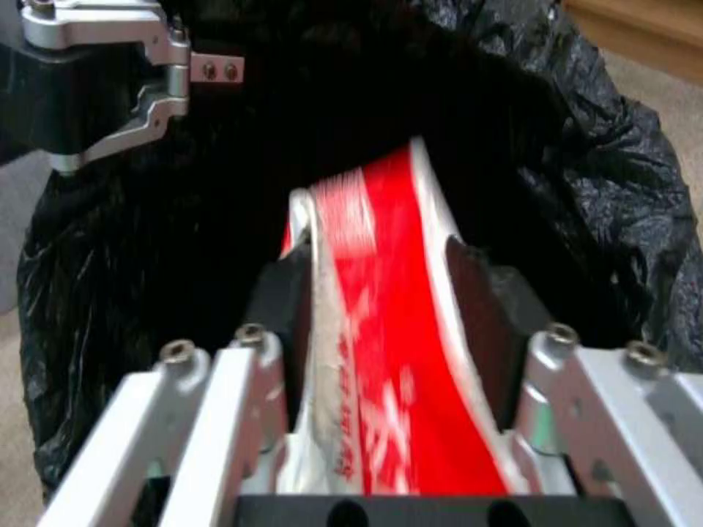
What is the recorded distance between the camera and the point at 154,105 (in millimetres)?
154

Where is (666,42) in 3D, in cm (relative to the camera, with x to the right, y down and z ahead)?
(64.4, -34.7, 73.6)

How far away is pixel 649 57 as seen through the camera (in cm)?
76.8

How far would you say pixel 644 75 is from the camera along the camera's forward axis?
0.76 m

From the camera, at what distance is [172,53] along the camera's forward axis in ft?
0.50

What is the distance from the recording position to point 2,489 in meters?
0.44

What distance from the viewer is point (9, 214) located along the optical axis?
20.73 inches

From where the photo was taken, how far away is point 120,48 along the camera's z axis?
0.14 m

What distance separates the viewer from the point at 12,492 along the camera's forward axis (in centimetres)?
43.7

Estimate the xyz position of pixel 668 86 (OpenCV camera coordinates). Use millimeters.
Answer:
(640, -275, 726)

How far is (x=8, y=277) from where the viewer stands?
57.2 centimetres
